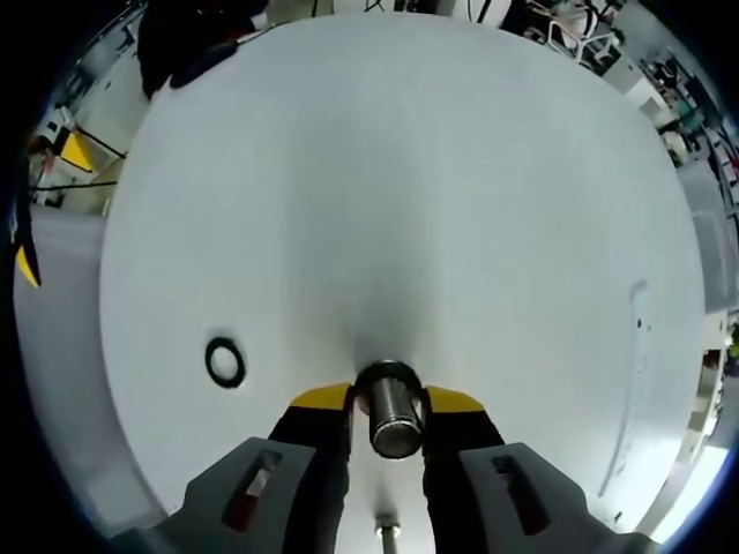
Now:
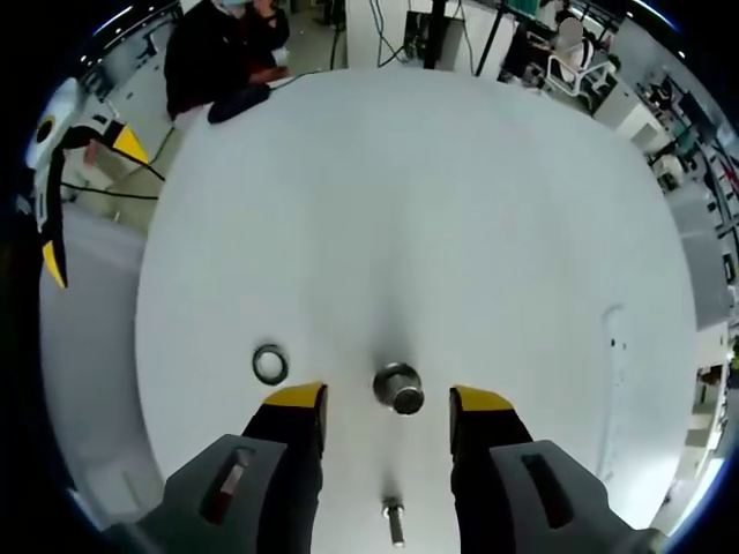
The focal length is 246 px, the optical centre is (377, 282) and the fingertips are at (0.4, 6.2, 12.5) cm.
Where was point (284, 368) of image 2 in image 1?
[240, 368]
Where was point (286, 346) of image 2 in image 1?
[242, 340]
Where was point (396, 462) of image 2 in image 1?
[389, 475]
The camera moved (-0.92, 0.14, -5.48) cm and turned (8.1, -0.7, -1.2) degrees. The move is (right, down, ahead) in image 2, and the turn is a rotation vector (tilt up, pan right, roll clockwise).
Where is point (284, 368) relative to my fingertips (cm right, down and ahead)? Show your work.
In image 1: (240, 368)
Lens distortion: too large to triangulate
Depth by eye ≈ 18.0 cm
Right of the camera ≈ -7.6 cm
Down from the camera ≈ 7.0 cm
Offset = (right, down, depth) - fingertips = (-7.6, 7.0, 18.0) - (0.4, 6.2, 12.5) = (-8.0, 0.8, 5.5) cm
Would the fingertips close on that exact spot? no
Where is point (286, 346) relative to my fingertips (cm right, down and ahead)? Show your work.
In image 1: (242, 340)
Lens distortion: too large to triangulate
Depth by eye ≈ 18.6 cm
Right of the camera ≈ -7.4 cm
Down from the camera ≈ 5.3 cm
Offset = (right, down, depth) - fingertips = (-7.4, 5.3, 18.6) - (0.4, 6.2, 12.5) = (-7.8, -0.9, 6.1) cm
Would the fingertips close on that exact spot? no
